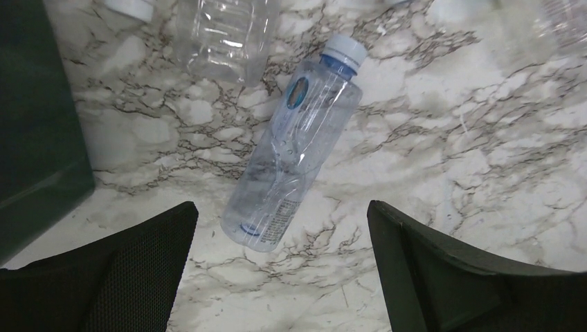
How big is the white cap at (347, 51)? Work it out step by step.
Real size ≈ 3.0 cm
Edges: (327, 41), (363, 60)
Size in pixels = sqrt((363 - 327)^2 + (60 - 41)^2) = 41 px
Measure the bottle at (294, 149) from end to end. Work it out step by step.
Real size ≈ 17.7 cm
Edges: (245, 245), (351, 39)
Size in pixels = sqrt((351 - 245)^2 + (245 - 39)^2) = 232 px
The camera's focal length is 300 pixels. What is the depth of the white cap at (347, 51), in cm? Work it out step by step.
Depth = focal length * real size / size in pixels = 300 * 3.0 / 41 = 22.0 cm
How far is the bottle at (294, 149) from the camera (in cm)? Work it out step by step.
Depth = focal length * real size / size in pixels = 300 * 17.7 / 232 = 22.9 cm
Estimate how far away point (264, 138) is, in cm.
24.6
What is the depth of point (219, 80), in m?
0.255
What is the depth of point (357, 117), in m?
0.275
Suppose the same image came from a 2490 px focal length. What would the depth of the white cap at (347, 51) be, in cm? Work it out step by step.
Depth = focal length * real size / size in pixels = 2490 * 3.0 / 41 = 182.2 cm
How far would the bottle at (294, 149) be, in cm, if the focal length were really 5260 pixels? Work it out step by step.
Depth = focal length * real size / size in pixels = 5260 * 17.7 / 232 = 401.3 cm
